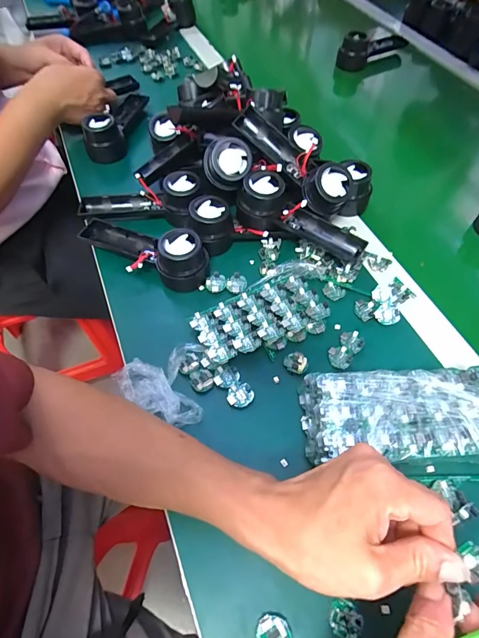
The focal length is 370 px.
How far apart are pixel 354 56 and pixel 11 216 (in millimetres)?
687

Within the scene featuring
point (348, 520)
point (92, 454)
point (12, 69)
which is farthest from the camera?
point (12, 69)

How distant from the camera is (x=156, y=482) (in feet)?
0.877

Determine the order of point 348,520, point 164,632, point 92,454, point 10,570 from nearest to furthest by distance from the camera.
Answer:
point 348,520
point 92,454
point 10,570
point 164,632

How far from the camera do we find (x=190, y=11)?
768mm

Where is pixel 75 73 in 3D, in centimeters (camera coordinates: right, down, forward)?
(-24.1, -36.1, 54.2)

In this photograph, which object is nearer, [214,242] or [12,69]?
[214,242]

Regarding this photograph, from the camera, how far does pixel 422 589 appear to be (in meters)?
0.228

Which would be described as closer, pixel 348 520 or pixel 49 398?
pixel 348 520

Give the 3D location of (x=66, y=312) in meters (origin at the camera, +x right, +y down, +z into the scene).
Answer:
(-0.338, -0.013, 0.722)

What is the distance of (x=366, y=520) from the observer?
21.5 cm

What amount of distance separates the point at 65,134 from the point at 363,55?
0.563 metres

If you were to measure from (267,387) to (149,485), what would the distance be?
0.472ft

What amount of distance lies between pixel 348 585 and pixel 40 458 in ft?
0.771

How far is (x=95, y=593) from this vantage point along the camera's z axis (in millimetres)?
431

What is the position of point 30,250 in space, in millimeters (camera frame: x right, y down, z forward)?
(-365, -120, 645)

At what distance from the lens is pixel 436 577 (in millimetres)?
220

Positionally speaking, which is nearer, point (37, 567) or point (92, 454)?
point (92, 454)

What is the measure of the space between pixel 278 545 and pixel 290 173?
389 millimetres

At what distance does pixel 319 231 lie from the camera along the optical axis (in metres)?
0.442

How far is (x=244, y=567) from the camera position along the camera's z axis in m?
0.286

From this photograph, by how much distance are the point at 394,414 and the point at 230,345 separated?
0.513 ft

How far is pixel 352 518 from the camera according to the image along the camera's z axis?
21.6 cm
